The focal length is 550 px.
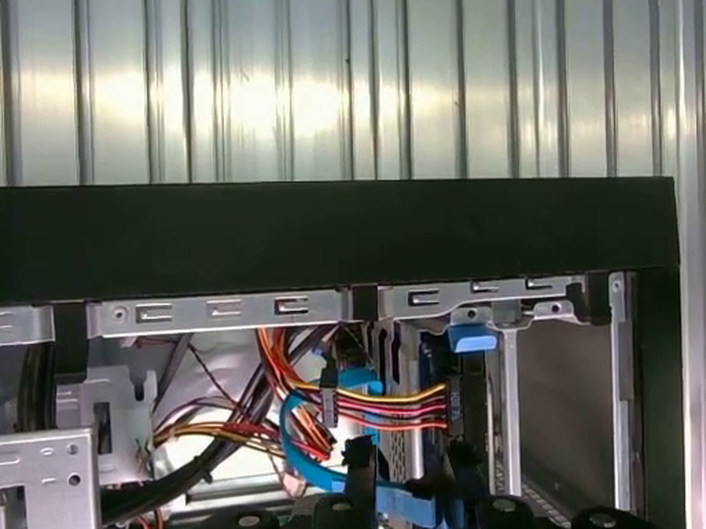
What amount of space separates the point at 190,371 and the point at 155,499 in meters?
0.085

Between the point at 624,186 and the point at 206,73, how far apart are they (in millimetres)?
257

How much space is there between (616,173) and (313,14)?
24.7cm

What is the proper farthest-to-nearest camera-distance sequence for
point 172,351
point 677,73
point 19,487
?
point 677,73 → point 172,351 → point 19,487

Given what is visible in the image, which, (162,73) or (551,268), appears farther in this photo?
(162,73)

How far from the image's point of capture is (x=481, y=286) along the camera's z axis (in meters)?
0.198

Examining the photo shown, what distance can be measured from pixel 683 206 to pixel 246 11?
347mm

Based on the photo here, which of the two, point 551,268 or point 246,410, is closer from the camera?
point 551,268

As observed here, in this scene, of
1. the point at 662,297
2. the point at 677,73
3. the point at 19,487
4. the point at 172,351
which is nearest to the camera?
the point at 19,487

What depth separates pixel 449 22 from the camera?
0.370 metres

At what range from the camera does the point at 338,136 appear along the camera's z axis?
0.359m

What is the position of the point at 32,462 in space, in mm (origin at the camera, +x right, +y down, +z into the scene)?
(-103, 64, 179)

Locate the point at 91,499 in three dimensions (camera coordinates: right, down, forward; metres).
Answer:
(-0.086, 0.077, 0.183)

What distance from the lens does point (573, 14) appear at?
0.386 meters

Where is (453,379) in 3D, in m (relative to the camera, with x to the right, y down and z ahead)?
(0.040, 0.045, 0.213)

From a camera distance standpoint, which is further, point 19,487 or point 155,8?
point 155,8

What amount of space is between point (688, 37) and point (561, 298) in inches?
12.46

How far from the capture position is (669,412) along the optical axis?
207mm

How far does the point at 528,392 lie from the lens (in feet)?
1.084

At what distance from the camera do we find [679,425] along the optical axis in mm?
207

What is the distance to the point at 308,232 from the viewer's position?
0.182 meters

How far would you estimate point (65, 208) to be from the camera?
169mm

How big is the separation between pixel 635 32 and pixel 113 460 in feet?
1.469
